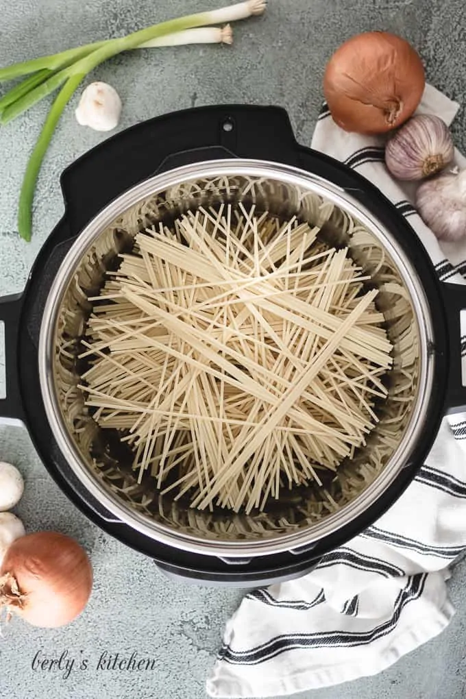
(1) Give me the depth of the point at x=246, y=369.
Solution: 71.6 centimeters
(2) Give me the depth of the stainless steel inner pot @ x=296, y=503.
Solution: 70.8 centimeters
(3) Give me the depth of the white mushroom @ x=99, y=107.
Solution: 76.9 centimeters
